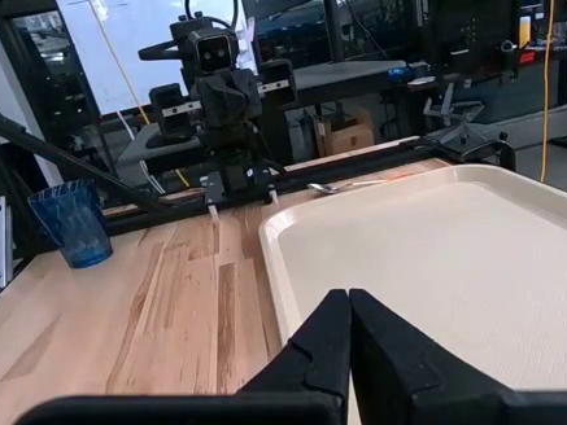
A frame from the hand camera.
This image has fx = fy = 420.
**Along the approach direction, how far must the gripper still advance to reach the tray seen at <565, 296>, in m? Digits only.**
0.224

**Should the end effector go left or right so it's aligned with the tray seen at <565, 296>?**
right

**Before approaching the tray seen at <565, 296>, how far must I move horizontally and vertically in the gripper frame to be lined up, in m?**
right by 0.207; down by 0.123

